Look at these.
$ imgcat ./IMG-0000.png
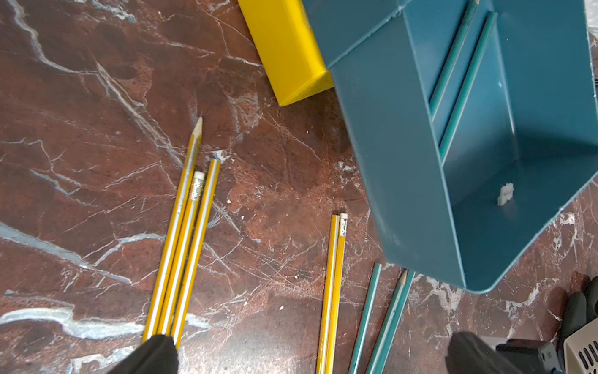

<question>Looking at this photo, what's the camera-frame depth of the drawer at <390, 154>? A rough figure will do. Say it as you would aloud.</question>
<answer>fifteen centimetres</answer>
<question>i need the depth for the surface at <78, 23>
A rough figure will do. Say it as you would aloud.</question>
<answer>nineteen centimetres</answer>
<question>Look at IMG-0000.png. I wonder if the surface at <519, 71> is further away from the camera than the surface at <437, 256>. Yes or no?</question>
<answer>yes</answer>
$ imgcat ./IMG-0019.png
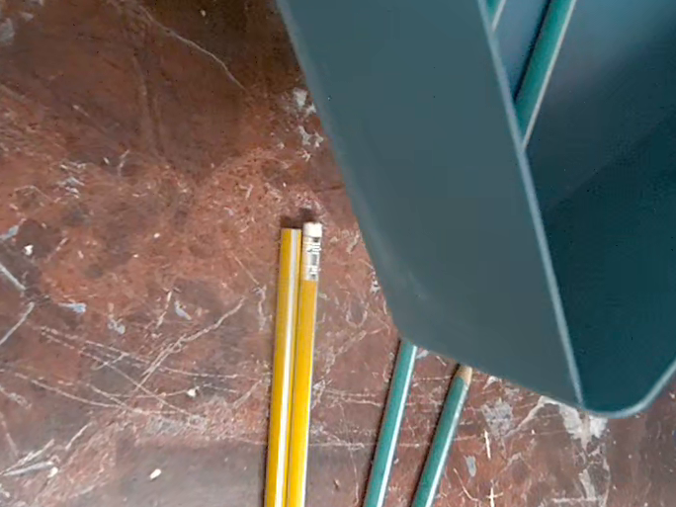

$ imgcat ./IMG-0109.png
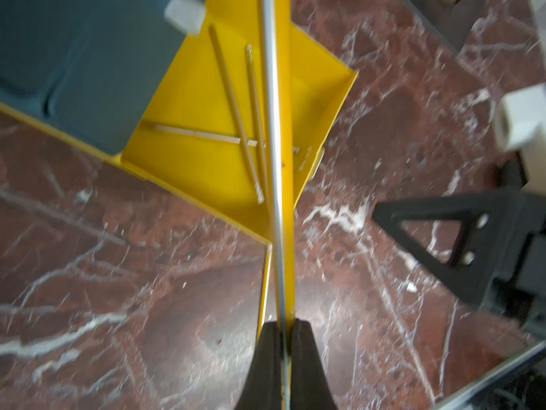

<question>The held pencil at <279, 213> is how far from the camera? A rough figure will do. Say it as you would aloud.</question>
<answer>seven centimetres</answer>
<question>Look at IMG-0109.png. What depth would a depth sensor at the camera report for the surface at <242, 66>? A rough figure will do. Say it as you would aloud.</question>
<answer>twenty-seven centimetres</answer>
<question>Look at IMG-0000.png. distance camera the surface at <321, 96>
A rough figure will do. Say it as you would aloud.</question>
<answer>twenty-six centimetres</answer>
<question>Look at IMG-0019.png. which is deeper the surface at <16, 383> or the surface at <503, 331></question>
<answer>the surface at <16, 383></answer>
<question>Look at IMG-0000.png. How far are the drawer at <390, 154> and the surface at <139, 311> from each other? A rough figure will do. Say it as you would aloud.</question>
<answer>eighteen centimetres</answer>
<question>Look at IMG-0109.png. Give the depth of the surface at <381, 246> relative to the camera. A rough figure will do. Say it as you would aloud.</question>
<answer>twenty-nine centimetres</answer>
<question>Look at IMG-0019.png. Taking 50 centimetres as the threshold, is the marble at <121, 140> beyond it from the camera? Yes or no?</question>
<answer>no</answer>
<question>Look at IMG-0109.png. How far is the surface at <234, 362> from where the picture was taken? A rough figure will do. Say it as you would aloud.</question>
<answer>twenty-five centimetres</answer>
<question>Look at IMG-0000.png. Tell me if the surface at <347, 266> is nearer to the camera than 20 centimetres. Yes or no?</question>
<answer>no</answer>
